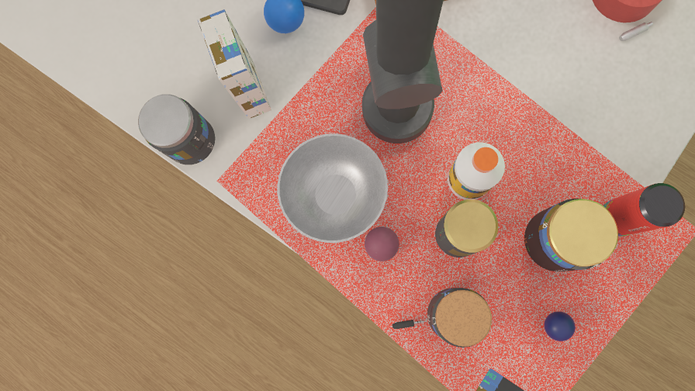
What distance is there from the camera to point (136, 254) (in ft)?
5.536

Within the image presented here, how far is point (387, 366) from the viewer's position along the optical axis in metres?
1.596

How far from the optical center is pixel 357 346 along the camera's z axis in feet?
5.281

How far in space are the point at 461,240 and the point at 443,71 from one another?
291mm

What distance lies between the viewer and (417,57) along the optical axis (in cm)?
58.6

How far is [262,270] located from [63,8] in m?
0.938

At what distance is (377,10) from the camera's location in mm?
536

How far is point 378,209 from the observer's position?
30.72 inches

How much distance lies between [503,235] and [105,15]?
2.304ft

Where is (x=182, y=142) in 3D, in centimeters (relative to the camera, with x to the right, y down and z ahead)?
(-22.1, -7.1, 75.9)

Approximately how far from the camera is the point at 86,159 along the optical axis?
1.744 m

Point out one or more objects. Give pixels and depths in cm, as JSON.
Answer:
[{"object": "jar", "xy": [459, 316], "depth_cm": 69.3}, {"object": "ball", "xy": [559, 326], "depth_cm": 74.8}, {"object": "plug", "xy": [635, 31], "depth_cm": 83.5}]

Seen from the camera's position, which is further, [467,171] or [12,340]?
[12,340]

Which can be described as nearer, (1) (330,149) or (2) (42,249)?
(1) (330,149)

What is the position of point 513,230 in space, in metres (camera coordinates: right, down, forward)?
(0.238, 0.050, 0.810)

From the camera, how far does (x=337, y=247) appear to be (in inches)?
32.28

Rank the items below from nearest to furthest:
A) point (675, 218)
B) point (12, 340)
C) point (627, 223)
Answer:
point (675, 218)
point (627, 223)
point (12, 340)

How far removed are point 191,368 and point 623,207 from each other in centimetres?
129.8
